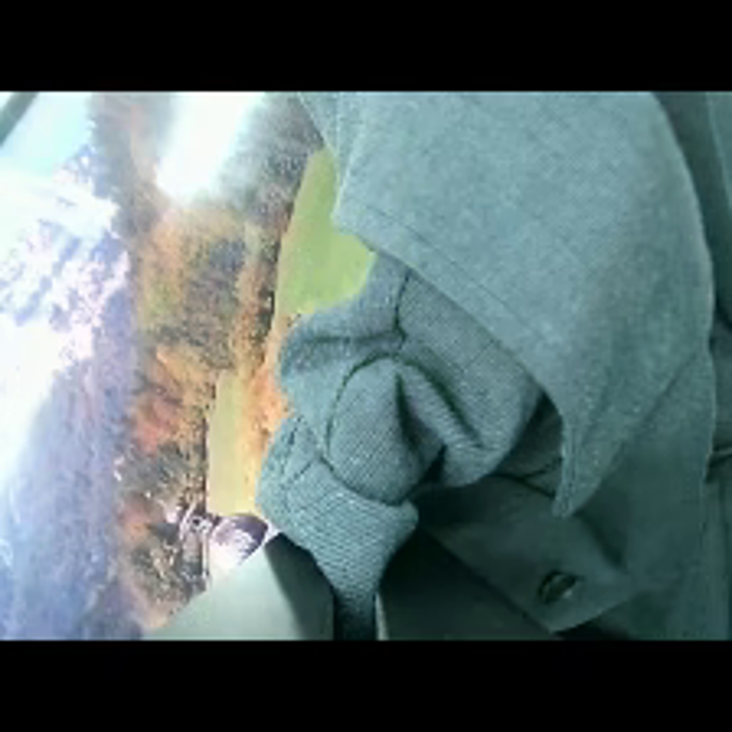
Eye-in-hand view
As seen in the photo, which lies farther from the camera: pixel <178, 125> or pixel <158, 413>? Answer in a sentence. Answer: I think pixel <178, 125>.
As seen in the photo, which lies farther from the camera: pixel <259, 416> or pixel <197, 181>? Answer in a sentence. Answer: I think pixel <197, 181>.
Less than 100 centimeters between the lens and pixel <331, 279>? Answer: Yes.
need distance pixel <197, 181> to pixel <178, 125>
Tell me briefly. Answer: About 8.1 centimeters, straight-line.
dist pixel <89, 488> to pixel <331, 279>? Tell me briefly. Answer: Best guess: 23.9 centimeters.
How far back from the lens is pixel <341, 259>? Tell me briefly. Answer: Roughly 57.9 centimeters.
